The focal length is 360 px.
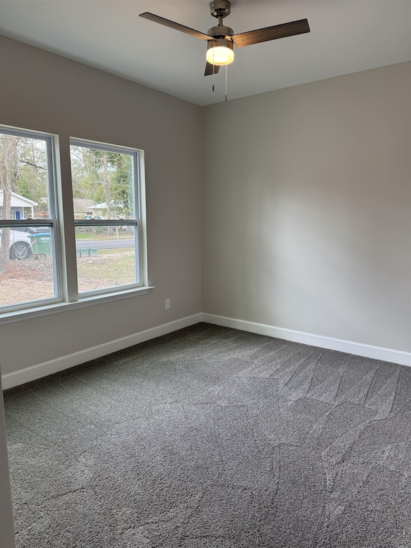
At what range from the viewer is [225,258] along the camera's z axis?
4.70 metres

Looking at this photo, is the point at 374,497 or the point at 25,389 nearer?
the point at 374,497

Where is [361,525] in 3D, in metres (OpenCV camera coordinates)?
(0.74, 1.19, 1.70)

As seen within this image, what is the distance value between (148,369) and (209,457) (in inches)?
54.3

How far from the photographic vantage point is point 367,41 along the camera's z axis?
284 centimetres

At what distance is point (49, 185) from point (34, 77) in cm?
86

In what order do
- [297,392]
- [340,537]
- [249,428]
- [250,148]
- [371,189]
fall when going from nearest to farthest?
[340,537] < [249,428] < [297,392] < [371,189] < [250,148]

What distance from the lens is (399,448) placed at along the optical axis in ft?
7.46

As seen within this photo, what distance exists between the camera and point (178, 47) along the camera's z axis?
9.57 feet

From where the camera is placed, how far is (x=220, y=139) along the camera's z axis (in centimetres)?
454

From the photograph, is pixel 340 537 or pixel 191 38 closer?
pixel 340 537

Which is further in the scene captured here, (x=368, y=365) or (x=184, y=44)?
(x=368, y=365)

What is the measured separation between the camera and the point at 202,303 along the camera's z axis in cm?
500

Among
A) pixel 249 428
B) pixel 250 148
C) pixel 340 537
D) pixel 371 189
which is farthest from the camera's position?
pixel 250 148

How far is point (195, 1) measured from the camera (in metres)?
2.32

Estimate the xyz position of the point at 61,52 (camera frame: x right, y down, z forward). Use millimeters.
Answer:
(-1211, -1860, 3025)

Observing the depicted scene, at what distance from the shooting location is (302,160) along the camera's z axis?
3.92m

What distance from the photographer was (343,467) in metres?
2.10

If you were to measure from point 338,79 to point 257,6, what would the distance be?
62.2 inches

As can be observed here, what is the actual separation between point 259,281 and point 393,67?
2.52m

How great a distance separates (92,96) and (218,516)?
347cm

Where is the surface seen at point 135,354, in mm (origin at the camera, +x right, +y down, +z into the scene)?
(-729, 840, 3771)

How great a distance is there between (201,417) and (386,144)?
2.97m
